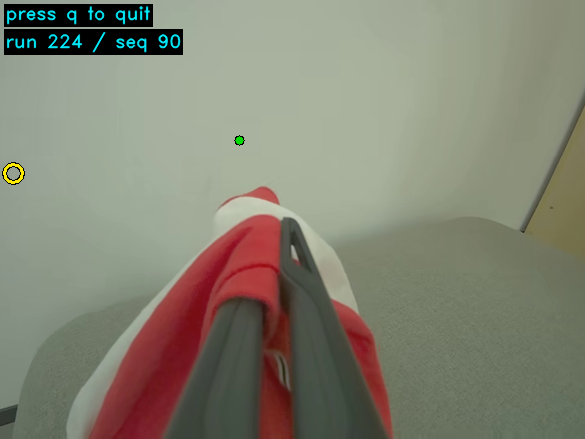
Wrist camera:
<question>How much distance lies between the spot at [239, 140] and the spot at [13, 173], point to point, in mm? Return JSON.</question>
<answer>{"estimate_mm": 308}</answer>
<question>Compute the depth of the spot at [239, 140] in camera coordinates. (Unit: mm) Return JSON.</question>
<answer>{"estimate_mm": 466}</answer>
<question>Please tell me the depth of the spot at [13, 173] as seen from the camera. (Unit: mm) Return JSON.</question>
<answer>{"estimate_mm": 353}</answer>
